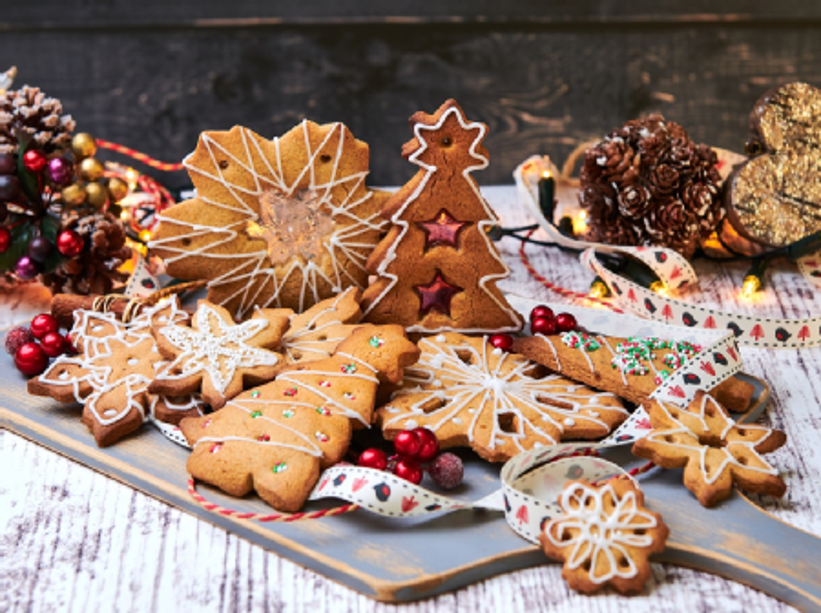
How wide is the large round star cookie located at (274, 218) where the fingers would close on it? A rough figure will do.
11 cm
Nearer to camera: the christmas tree cookie located at (296, 420), or the pine cone located at (650, 187)?
the christmas tree cookie
Quick check: the pine cone located at (650, 187) wider than 10 cm? Return a boolean.
false
In three-dimensional space, how far apart are the christmas tree cookie located at (296, 420) and the pine cone located at (650, 187)? A rough figure will do.
24 cm
Estimate how far from the lens the large round star cookie located at (274, 218) is. A rough figure will do.
65 cm
